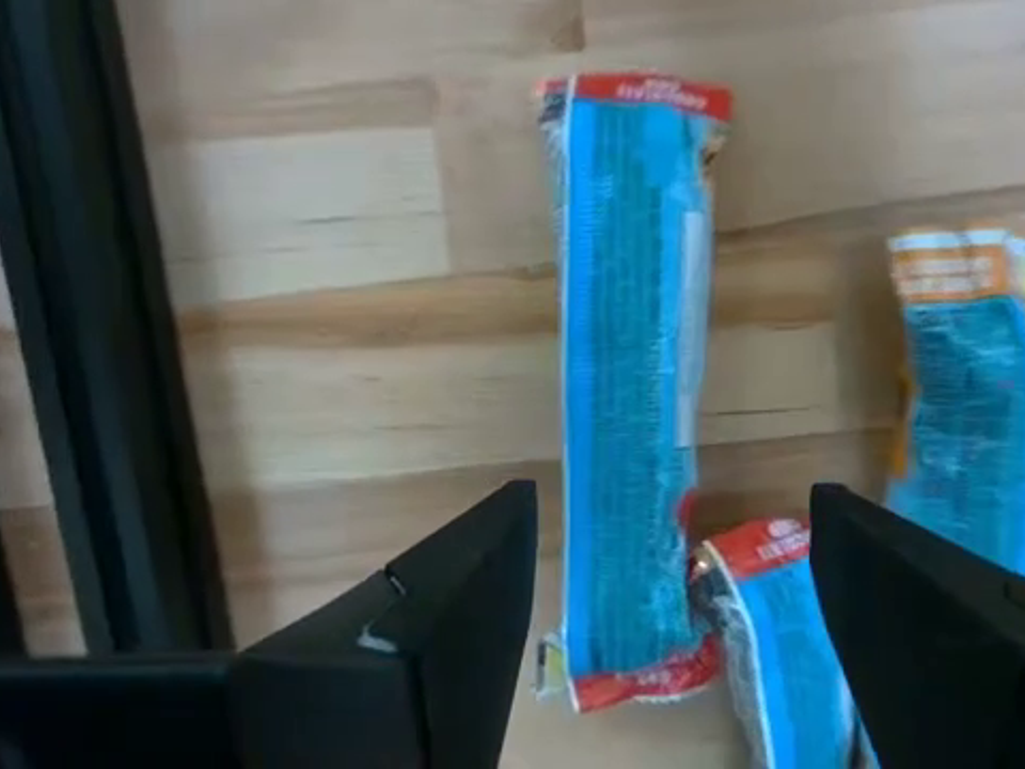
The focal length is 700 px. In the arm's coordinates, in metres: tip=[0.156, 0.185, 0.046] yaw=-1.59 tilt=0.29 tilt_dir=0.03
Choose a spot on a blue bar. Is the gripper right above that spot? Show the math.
Blue bar: at (626, 385)
Spot straight below the gripper: (666, 486)
Offset right in the picture ≈ -0.007 m
Offset up in the picture ≈ 0.019 m
Picture right, in the arm's axes = (cos(yaw), sin(yaw)) = (cos(-1.59), sin(-1.59)) = (-0.019, -1.000)
Picture up, in the arm's axes = (-sin(yaw), cos(yaw)) = (1.000, -0.019)
Move = offset right × picture right + offset up × picture up = -0.007 × (-0.019, -1.000) + 0.019 × (1.000, -0.019) = (0.019, 0.007) m
Goal = tip + move = (0.156, 0.185) + (0.019, 0.007) = (0.175, 0.192) m
Length of the move = √(0.019² + 0.007²) = 0.02025 m
Lined up (within 0.02 m)? 0.02025 ≥ 0.02, so no
